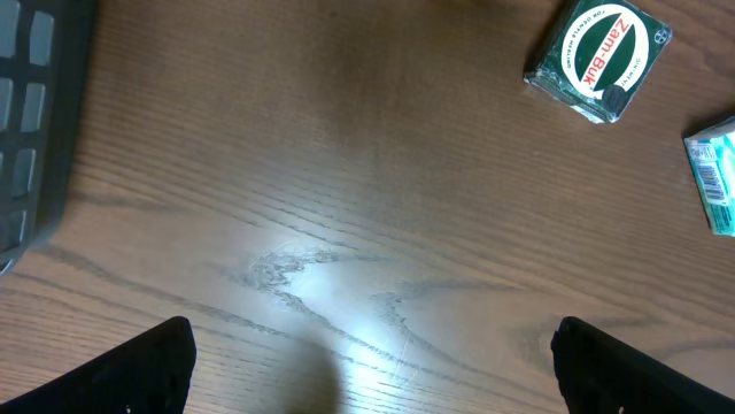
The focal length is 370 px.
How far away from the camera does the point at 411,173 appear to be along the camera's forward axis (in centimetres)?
25.6

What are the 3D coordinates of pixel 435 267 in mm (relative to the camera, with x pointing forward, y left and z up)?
(268, -48, -43)

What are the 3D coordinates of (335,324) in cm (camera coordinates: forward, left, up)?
(26.7, 2.4, -8.4)

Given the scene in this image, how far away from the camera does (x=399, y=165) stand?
254 mm

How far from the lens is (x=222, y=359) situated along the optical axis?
265mm

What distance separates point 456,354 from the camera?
28.1 cm

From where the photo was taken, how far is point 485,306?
277mm

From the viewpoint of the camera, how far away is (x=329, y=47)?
0.238 metres

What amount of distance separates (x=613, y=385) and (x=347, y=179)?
0.648ft

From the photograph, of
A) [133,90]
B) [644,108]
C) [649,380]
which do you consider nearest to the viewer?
[649,380]

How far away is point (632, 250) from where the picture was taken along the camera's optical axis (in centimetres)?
27.9

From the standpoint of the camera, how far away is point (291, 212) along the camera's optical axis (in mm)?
252

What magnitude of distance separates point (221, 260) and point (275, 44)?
14.6 cm

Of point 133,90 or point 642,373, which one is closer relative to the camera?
point 642,373

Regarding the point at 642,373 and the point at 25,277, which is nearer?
the point at 642,373

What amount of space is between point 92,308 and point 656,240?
410mm

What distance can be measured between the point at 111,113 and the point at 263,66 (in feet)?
0.326

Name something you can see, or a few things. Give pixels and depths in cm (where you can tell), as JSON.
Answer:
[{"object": "grey mesh basket", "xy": [33, 115]}, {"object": "green Zam-Buk box", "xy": [595, 58], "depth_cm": 22.5}]
